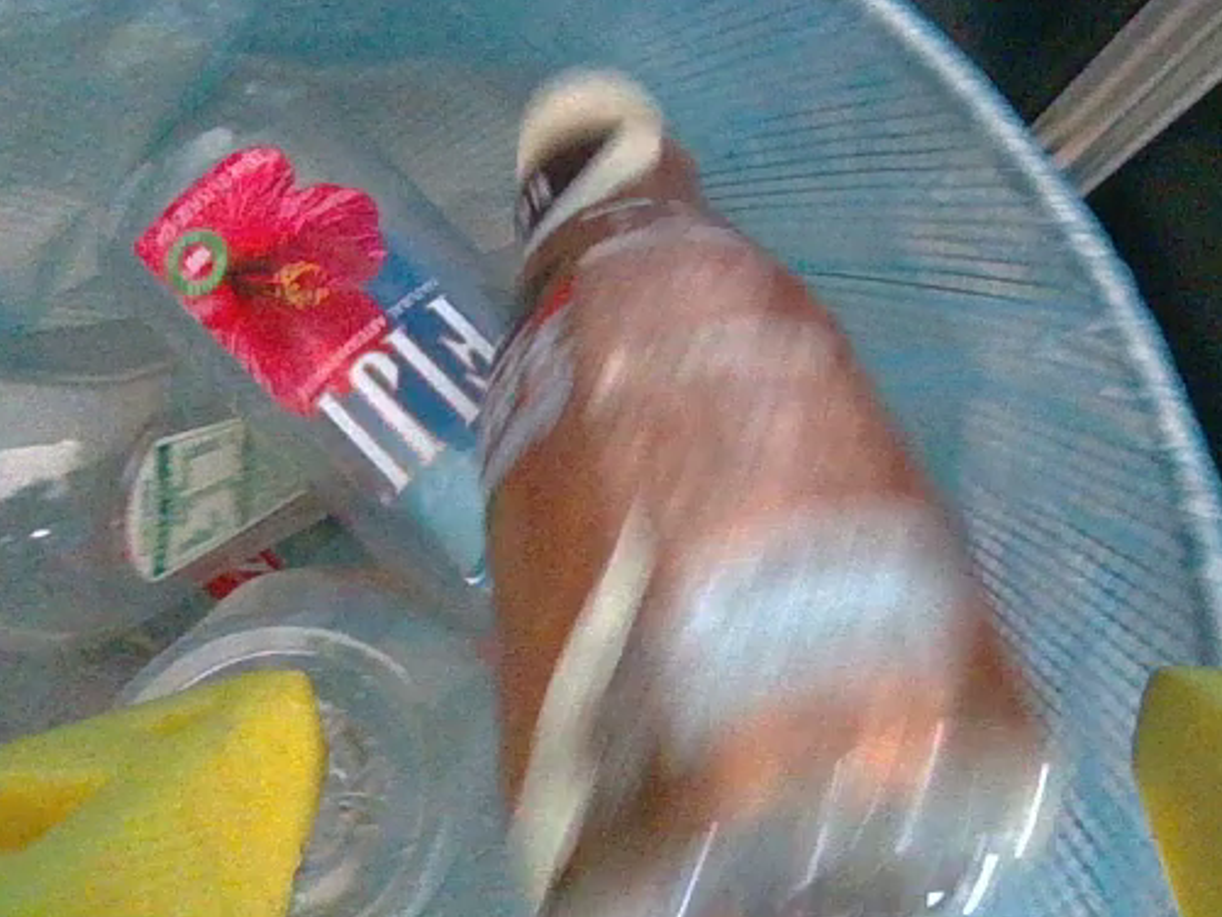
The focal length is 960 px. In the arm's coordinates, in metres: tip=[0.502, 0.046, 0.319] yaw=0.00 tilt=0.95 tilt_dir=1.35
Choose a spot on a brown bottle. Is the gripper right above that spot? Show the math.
Brown bottle: pixel (711, 598)
Spot straight below the gripper: (691, 730)
Gap right in the image ≈ 0.002 m
Gap up in the image ≈ 0.014 m
Image right, in the arm's axes = (cos(yaw), sin(yaw)) = (cos(0.00), sin(0.00)) = (1.000, 0.000)
Image up, in the arm's axes = (-sin(yaw), cos(yaw)) = (0.000, 1.000)
Move = gap right × image right + gap up × image up = 0.002 × (1.000, 0.000) + 0.014 × (0.000, 1.000) = (0.002, 0.014) m
Target = tip + move = (0.502, 0.046) + (0.002, 0.014) = (0.504, 0.060) m
Length of the move = √(0.002² + 0.014²) = 0.014 m
Lined up (within 0.02 m)? 0.014 < 0.02, so yes
